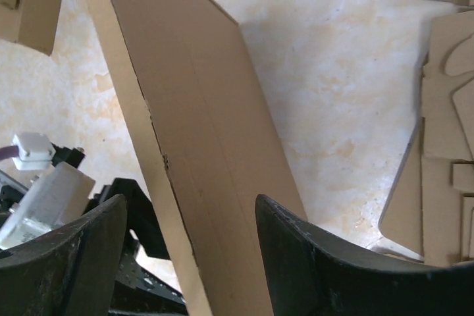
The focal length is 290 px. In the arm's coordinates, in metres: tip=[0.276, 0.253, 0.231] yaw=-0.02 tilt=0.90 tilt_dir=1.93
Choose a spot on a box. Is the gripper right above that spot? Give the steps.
Box: at (24, 26)
Spot straight below the gripper: (268, 169)
Error right in the image: about -0.352 m
Error up in the image: about 0.204 m
Image right, in the arm's axes = (cos(yaw), sin(yaw)) = (cos(-0.02), sin(-0.02)) = (1.000, -0.020)
Image up, in the arm's axes = (-sin(yaw), cos(yaw)) = (0.020, 1.000)
Move = error right * image right + error up * image up = -0.352 * (1.000, -0.020) + 0.204 * (0.020, 1.000) = (-0.348, 0.211) m
New position = tip + move = (0.276, 0.253) + (-0.348, 0.211) = (-0.072, 0.464) m
Distance to move = sqrt((-0.348)^2 + 0.211^2) = 0.407 m
Lined up (within 0.02 m)? 0.407 >= 0.02, so no
